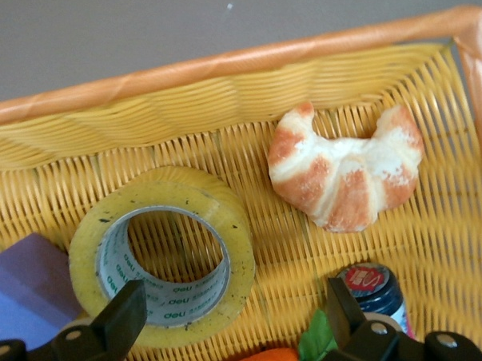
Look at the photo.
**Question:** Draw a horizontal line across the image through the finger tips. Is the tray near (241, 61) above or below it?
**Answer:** The tray near (241, 61) appears above the finger tips in the image.

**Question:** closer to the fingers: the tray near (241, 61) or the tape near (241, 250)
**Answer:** My pick is the tape.

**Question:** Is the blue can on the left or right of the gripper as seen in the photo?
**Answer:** It's right for the blue can.

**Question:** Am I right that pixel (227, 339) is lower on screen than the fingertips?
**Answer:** Yes.

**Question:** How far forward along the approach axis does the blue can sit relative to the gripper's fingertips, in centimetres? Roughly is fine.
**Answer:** The blue can is 4 cm ahead.

